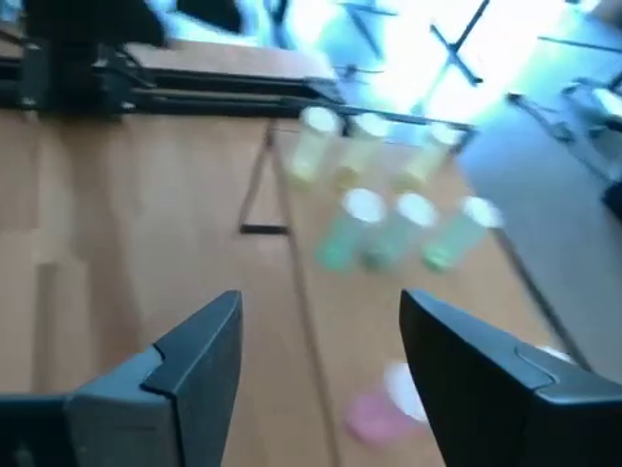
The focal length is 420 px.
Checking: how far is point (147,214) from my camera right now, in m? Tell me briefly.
From the lens, point (147,214) is about 0.448m away.
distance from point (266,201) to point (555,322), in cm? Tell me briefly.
In the real scene, point (266,201) and point (555,322) are separated by 165.8cm, point to point.
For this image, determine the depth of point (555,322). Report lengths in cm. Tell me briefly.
The depth of point (555,322) is 174.3cm.
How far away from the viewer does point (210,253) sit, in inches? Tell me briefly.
The z-distance from the camera to point (210,253) is 17.6in.
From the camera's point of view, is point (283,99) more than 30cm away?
yep
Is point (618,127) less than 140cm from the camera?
nope
